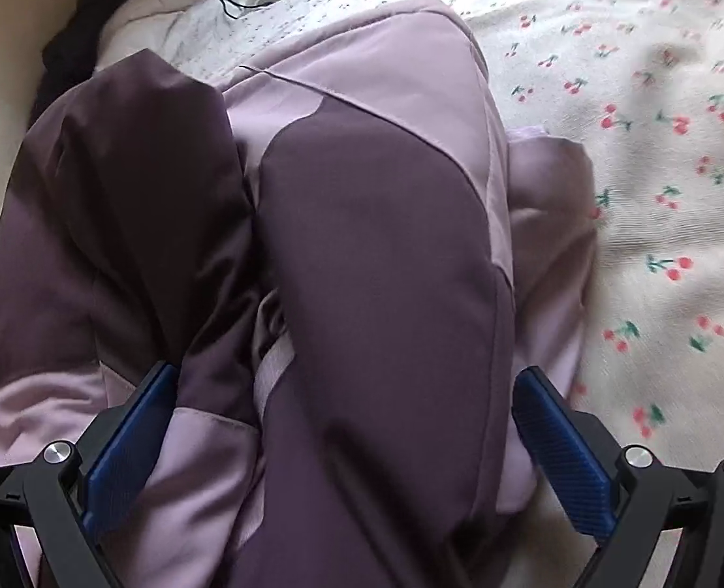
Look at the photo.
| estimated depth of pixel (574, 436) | 7.8 centimeters |
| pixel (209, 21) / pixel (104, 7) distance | 45.6 centimeters |
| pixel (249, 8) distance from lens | 59.4 centimeters |
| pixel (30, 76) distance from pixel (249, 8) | 79.6 centimeters |
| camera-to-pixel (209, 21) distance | 63.3 centimeters |
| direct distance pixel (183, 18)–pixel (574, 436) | 101.9 centimeters |
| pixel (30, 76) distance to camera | 75.3 centimeters |
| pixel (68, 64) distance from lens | 67.5 centimeters |
